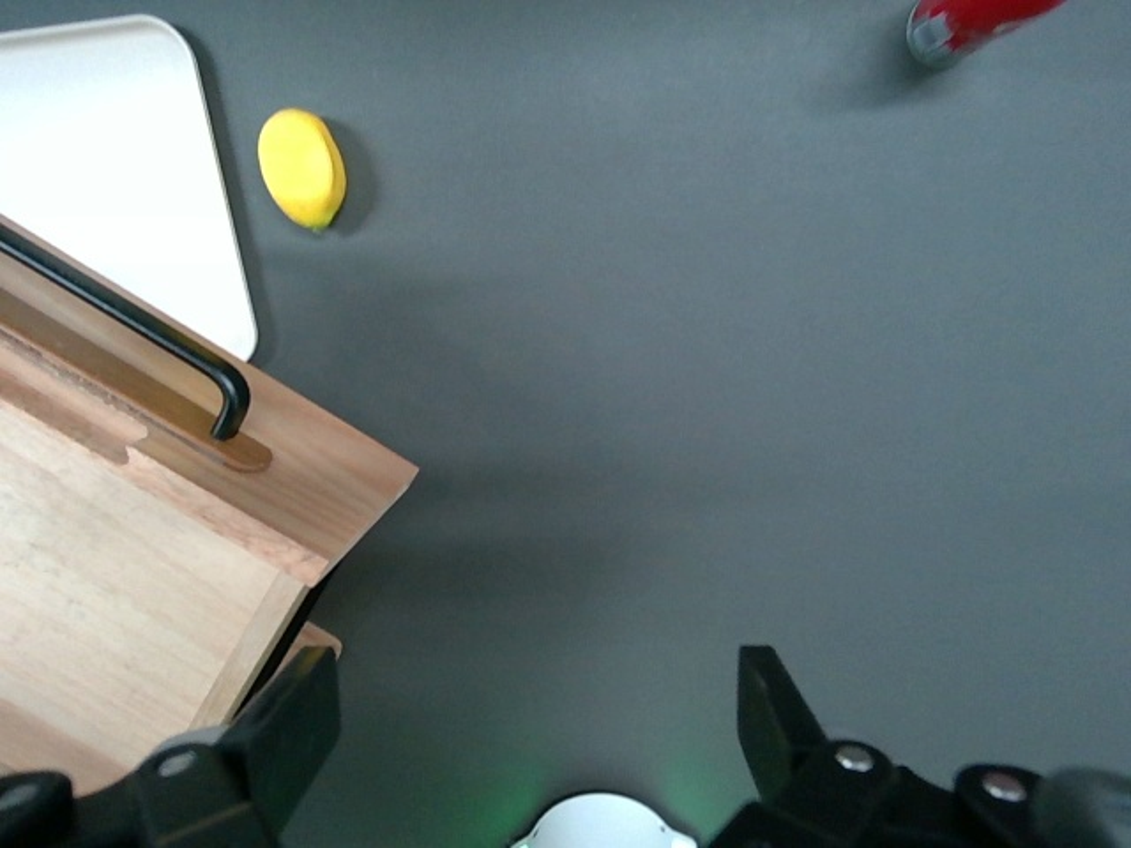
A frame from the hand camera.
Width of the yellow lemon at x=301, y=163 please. Around 6 centimetres, I'd say.
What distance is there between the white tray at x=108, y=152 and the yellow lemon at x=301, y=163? 17 centimetres or so.
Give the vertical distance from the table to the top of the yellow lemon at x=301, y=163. It reaches 4 centimetres.
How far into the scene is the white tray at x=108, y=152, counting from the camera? 53 centimetres or so.
